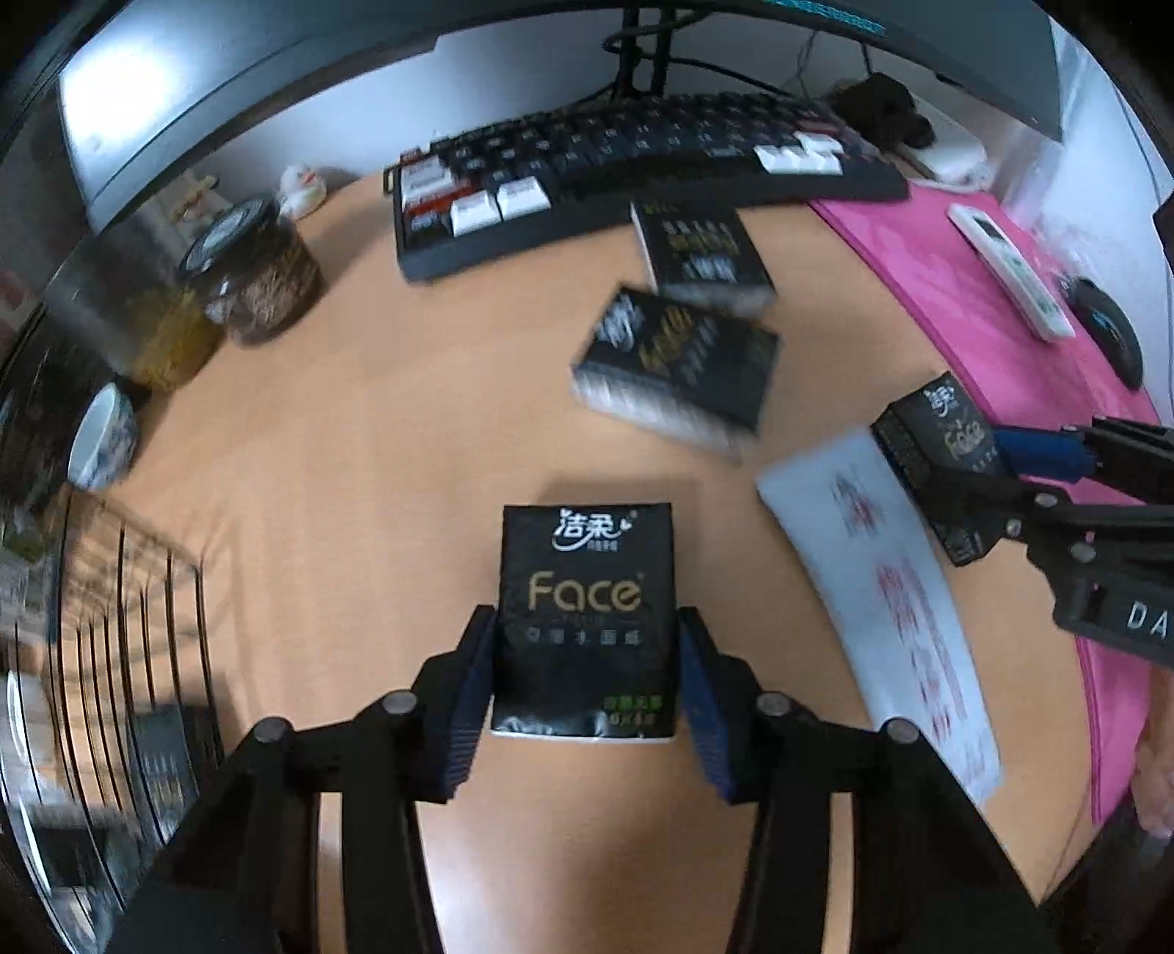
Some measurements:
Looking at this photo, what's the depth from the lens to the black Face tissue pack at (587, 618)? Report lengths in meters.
0.110 m
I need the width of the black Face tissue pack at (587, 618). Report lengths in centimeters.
4.6 cm
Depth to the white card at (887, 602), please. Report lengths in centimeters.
11.7 cm
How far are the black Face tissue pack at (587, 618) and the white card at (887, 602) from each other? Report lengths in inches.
3.8 in
